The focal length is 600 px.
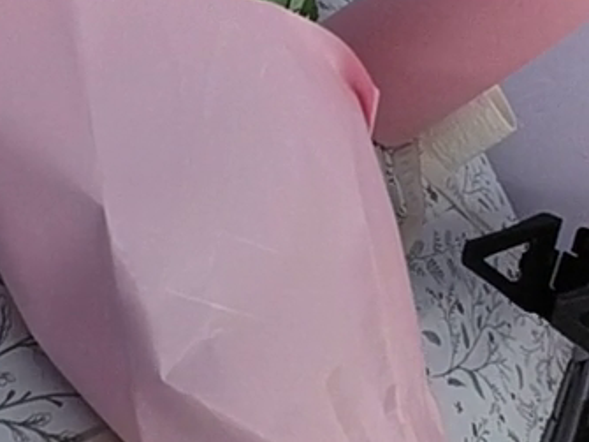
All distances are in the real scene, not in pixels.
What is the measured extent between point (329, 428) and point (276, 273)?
0.187ft

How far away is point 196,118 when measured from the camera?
0.184 meters

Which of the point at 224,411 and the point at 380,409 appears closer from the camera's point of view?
the point at 224,411

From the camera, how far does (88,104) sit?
0.158 m

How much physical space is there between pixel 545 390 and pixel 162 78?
0.546 meters

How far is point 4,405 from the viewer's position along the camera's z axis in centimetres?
17.3

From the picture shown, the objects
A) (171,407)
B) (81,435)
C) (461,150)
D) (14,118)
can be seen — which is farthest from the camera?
(461,150)

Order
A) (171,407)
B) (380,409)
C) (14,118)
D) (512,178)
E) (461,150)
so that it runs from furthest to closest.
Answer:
(512,178) > (461,150) > (380,409) > (171,407) > (14,118)

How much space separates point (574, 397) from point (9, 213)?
67.1 centimetres

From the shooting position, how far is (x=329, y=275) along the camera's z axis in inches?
8.11

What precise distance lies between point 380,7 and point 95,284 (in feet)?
1.099

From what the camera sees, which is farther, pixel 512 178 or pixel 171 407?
pixel 512 178

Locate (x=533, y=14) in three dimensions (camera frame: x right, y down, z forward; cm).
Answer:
(16.6, -14.4, 37.9)

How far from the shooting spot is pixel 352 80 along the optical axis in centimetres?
27.4

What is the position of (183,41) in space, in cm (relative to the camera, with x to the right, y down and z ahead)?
(-3.5, -5.8, 18.5)

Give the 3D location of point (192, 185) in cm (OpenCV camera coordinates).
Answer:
(-3.1, -1.1, 17.9)

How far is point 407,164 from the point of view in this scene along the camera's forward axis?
1.706 ft

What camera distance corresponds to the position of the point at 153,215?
0.168 m

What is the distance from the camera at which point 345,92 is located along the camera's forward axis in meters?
0.262

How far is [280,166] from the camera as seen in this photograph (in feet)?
0.668

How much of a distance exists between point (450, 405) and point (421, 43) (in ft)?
0.842

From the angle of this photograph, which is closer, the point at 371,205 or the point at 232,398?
the point at 232,398

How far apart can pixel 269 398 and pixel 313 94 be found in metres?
0.114
